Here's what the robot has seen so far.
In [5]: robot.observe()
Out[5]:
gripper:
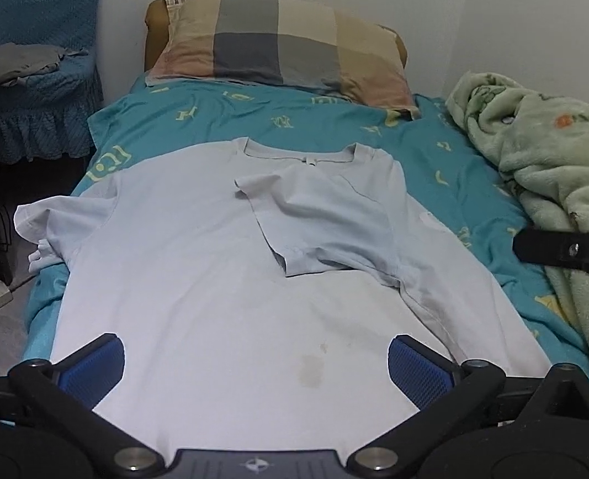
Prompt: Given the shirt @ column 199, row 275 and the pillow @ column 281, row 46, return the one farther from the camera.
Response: pillow

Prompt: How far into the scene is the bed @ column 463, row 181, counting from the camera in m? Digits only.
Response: 0.748

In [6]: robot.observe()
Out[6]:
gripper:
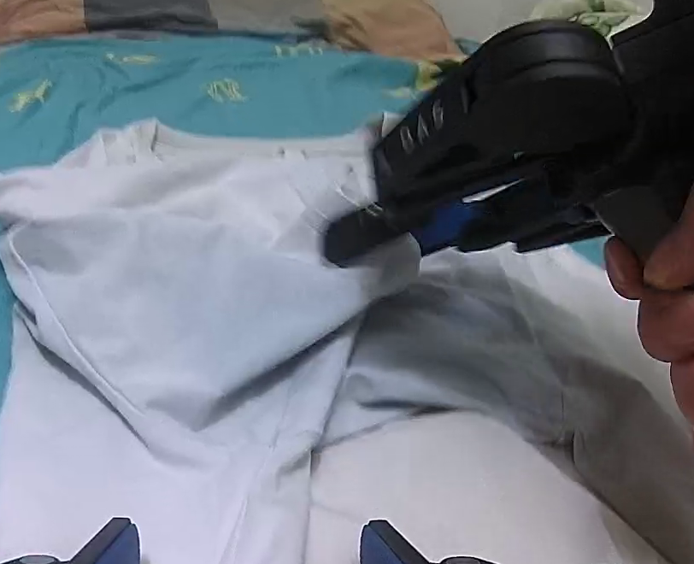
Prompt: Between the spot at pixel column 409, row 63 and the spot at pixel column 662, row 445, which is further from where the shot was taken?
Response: spot at pixel column 409, row 63

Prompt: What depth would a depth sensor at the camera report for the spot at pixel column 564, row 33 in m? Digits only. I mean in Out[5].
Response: 0.905

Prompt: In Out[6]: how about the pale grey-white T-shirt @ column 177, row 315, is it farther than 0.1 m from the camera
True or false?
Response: True.

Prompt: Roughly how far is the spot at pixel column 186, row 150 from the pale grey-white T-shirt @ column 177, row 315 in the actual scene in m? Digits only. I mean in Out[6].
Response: 0.261

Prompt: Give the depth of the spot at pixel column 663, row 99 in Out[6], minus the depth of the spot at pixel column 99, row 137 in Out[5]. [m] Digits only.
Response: -0.600

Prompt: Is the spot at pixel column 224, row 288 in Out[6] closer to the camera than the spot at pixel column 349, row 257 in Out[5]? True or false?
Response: True.

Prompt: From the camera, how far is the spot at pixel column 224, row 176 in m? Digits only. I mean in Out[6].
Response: 0.316

